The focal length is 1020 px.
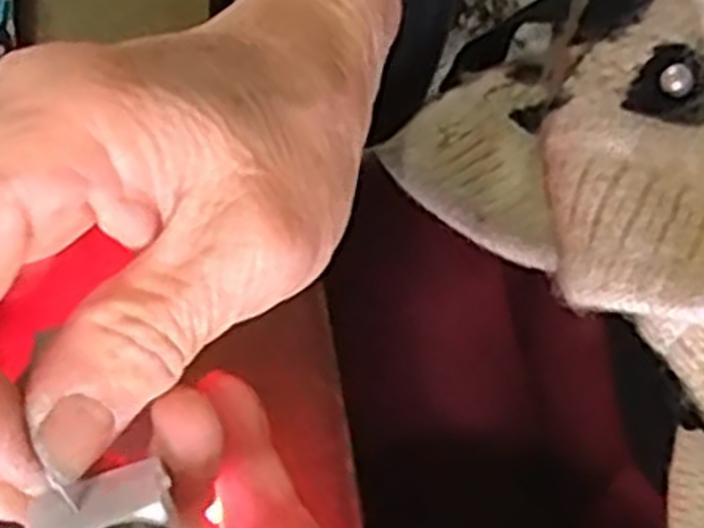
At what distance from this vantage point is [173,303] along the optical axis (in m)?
0.187

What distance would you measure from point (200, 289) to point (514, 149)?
0.227 metres

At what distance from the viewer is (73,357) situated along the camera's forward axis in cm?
18.3

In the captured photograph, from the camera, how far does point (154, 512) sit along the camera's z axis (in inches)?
7.10

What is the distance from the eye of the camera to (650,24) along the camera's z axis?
26.9cm

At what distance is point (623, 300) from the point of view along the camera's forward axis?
23.1 centimetres

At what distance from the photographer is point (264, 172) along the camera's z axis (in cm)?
19.1

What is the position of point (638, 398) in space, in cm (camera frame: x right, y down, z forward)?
(8.2, 3.9, 28.6)

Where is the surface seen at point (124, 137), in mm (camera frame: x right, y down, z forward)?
(-39, -21, 178)

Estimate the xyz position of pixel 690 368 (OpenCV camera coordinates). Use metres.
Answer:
(0.079, 0.025, 0.234)

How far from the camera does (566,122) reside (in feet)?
0.861

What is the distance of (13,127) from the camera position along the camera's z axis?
17.2 cm

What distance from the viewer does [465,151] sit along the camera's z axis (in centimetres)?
39.8
